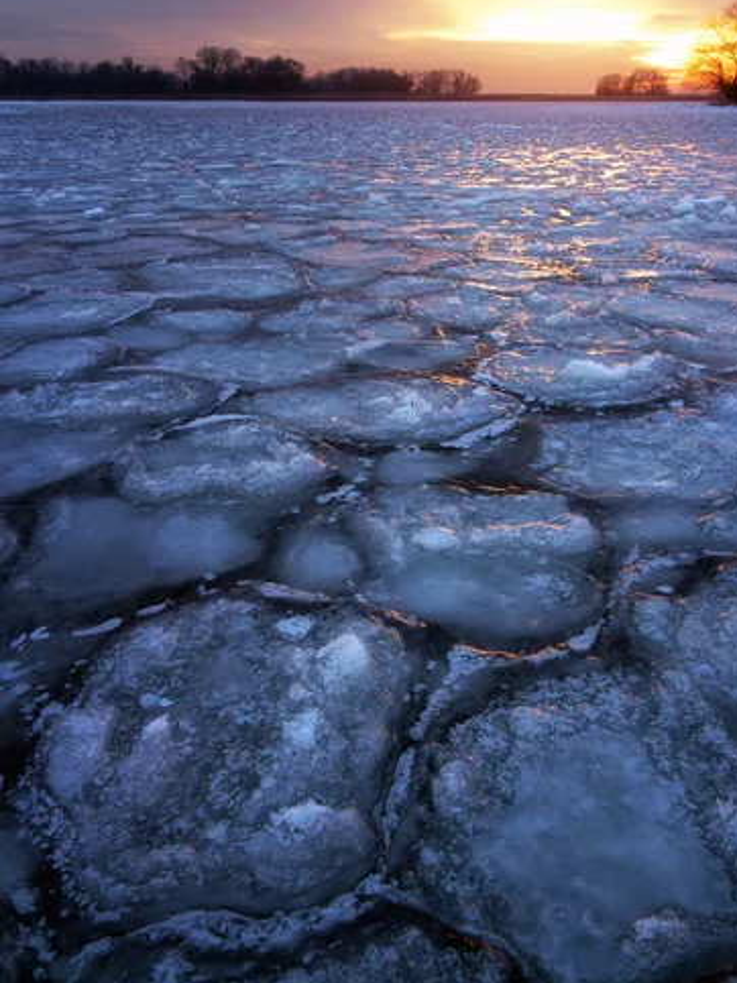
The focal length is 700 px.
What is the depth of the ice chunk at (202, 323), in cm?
259.8
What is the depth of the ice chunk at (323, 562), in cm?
127.4
